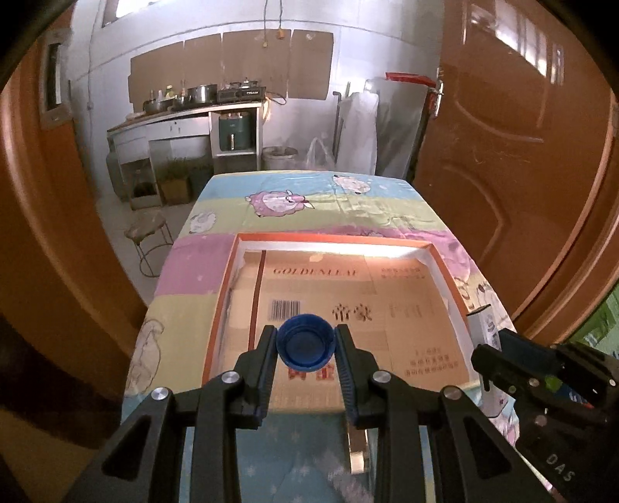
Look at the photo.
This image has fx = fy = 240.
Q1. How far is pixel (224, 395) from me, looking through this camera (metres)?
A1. Approx. 0.068 m.

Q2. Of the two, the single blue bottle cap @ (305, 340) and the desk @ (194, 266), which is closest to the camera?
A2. The single blue bottle cap.

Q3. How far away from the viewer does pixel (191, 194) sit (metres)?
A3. Approx. 1.655 m.

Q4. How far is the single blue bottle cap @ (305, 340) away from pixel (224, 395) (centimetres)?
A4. Approx. 5.6 cm.

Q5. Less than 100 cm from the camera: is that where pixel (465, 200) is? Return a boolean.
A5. True

